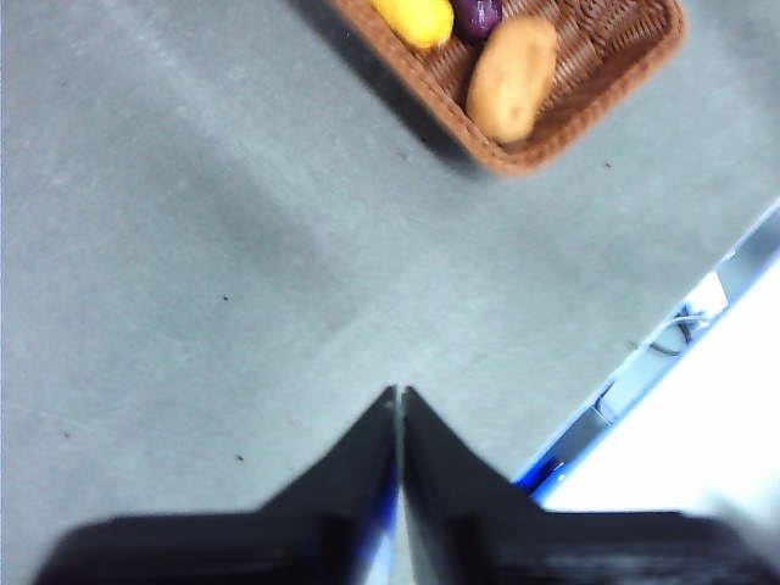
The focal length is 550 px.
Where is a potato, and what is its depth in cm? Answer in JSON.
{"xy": [513, 73], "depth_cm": 42.5}
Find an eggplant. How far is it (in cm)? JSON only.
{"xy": [469, 18], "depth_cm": 46.3}
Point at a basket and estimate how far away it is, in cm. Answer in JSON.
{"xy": [613, 42], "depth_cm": 48.0}
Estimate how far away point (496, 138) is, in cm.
43.1
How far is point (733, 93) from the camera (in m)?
0.529
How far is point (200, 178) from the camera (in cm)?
45.9
